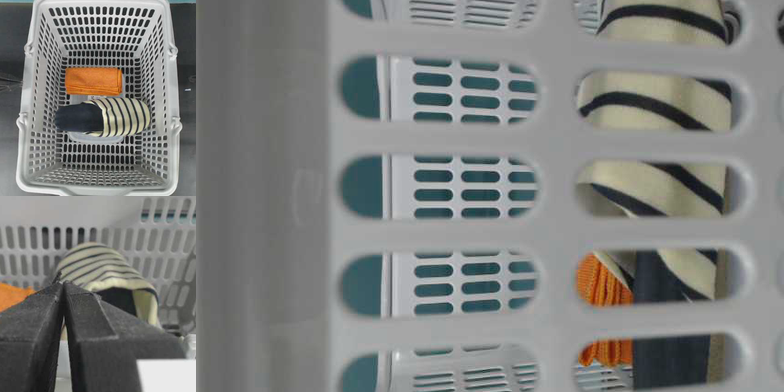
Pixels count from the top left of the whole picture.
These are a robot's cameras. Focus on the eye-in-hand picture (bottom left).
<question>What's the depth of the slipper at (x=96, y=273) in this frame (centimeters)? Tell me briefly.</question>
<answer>The slipper at (x=96, y=273) appears at a camera distance of 42.5 cm.</answer>
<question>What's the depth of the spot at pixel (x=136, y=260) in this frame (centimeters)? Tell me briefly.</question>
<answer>The spot at pixel (x=136, y=260) appears at a camera distance of 53.1 cm.</answer>
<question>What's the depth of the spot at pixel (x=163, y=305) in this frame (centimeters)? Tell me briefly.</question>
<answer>The spot at pixel (x=163, y=305) appears at a camera distance of 57.5 cm.</answer>
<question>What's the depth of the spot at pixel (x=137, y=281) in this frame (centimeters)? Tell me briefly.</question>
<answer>The spot at pixel (x=137, y=281) appears at a camera distance of 40.0 cm.</answer>
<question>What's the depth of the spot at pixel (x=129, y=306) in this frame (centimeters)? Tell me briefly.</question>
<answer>The spot at pixel (x=129, y=306) appears at a camera distance of 42.2 cm.</answer>
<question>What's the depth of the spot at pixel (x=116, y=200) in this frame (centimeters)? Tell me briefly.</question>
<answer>The spot at pixel (x=116, y=200) appears at a camera distance of 45.9 cm.</answer>
